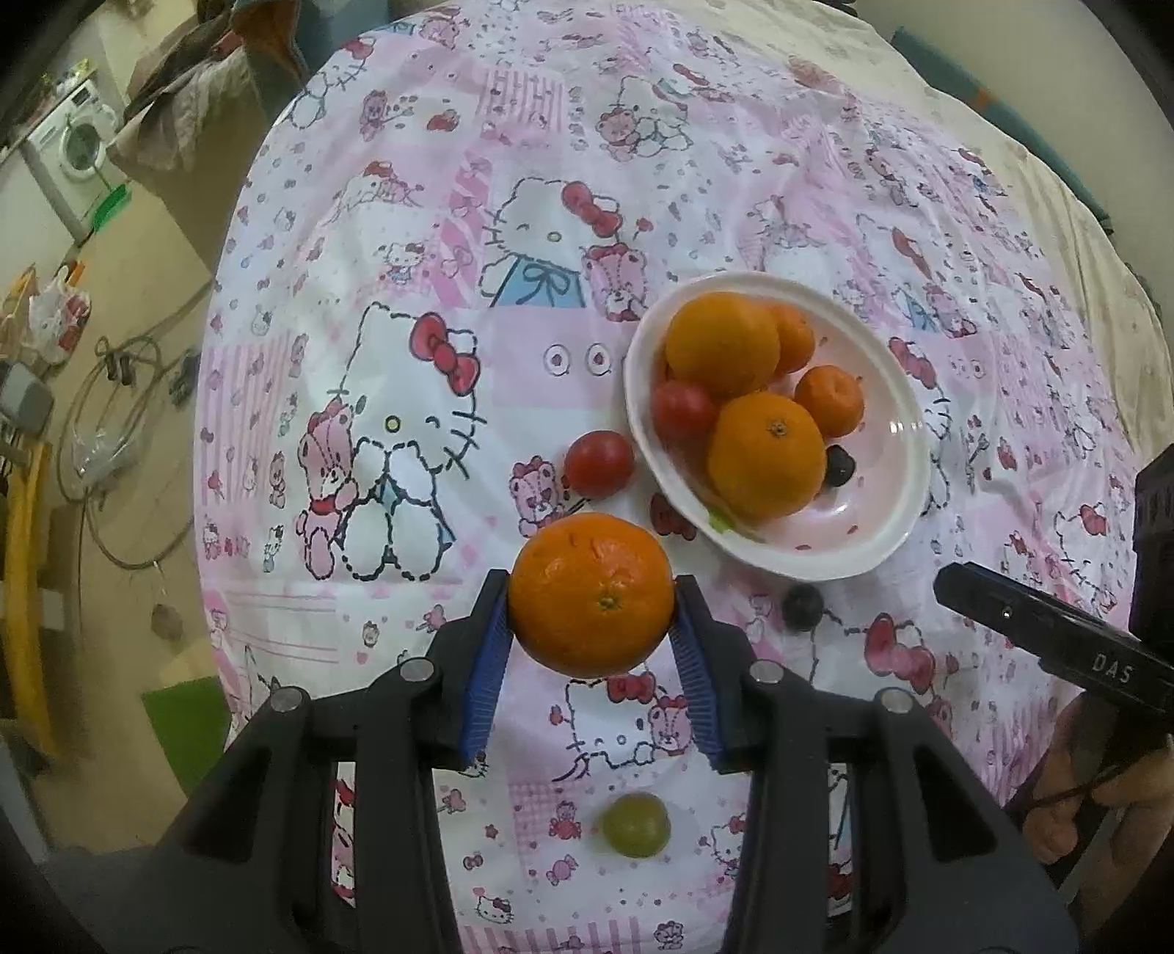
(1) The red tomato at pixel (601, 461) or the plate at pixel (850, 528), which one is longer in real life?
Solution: The plate
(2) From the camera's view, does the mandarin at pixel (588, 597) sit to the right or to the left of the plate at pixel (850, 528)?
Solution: Left
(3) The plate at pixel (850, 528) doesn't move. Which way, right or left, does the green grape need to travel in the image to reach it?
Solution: Right
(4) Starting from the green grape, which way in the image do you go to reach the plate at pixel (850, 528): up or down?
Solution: Up
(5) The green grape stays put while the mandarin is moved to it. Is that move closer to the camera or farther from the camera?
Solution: Farther
